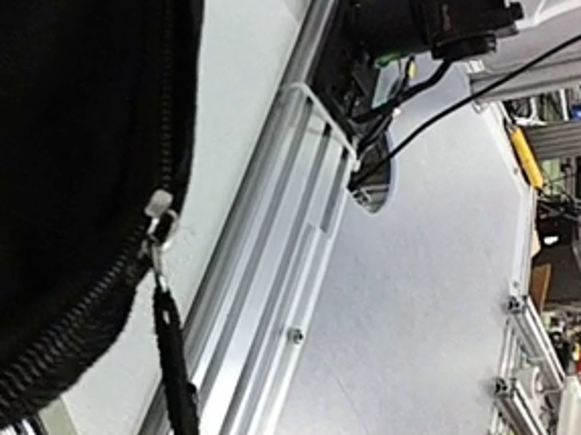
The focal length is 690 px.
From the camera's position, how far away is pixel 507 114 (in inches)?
38.72

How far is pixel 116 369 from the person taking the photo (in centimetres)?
36.2

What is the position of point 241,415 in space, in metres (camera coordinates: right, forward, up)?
(-0.029, 0.429, -0.127)

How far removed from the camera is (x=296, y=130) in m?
0.507

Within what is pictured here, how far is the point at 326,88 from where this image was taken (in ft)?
1.770

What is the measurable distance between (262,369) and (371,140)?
0.238m

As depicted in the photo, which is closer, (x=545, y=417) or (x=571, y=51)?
(x=571, y=51)

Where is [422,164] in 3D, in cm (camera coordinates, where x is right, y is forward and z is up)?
(13.6, 70.4, 5.2)

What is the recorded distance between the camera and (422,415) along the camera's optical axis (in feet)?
2.168

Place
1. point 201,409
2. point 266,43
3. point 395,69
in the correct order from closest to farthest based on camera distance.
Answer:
point 201,409 → point 266,43 → point 395,69

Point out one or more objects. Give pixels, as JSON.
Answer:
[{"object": "black zipper pull cord", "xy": [169, 361]}, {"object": "metal slider", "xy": [156, 221]}]

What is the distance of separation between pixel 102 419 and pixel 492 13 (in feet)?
1.343

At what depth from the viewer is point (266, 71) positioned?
0.503 metres

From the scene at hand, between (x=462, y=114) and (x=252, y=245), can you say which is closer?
(x=252, y=245)

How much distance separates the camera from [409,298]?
654 millimetres

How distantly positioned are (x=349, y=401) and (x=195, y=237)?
0.212 meters

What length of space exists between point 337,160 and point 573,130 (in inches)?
121.28

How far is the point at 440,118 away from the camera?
75.9 centimetres
